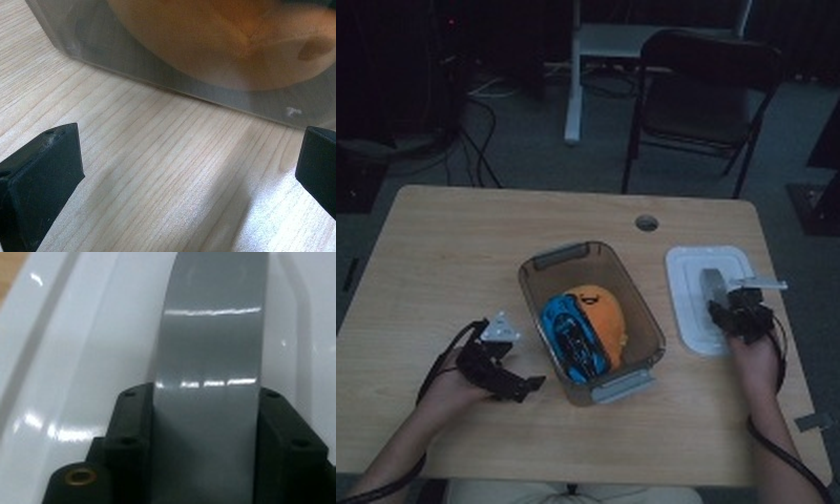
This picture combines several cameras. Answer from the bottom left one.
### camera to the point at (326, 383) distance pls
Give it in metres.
roughly 0.137 m

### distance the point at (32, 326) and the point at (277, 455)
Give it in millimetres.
roughly 112 mm

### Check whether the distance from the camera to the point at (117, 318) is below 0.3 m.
yes

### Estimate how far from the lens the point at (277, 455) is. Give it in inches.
roughly 3.0 in

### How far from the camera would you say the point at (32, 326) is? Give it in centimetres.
roughly 15.1 cm

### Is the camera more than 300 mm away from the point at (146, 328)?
no

